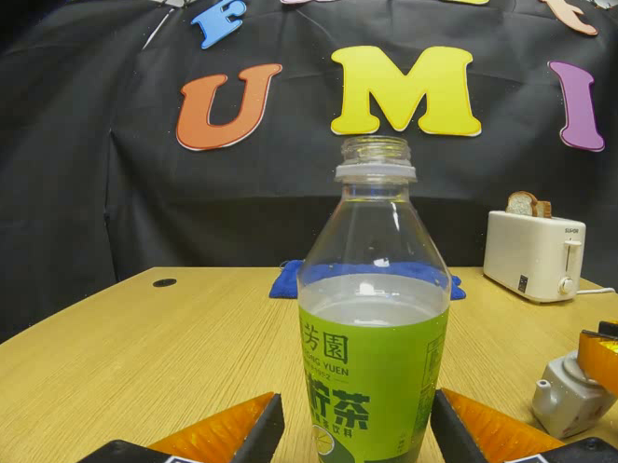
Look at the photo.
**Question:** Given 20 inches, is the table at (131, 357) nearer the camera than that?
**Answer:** Yes

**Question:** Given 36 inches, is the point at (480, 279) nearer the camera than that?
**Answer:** Yes

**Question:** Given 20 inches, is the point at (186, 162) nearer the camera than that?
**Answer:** No

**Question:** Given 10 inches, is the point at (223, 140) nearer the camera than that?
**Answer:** No

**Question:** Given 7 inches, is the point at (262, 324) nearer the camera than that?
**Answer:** No

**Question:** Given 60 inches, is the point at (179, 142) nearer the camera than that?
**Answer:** Yes

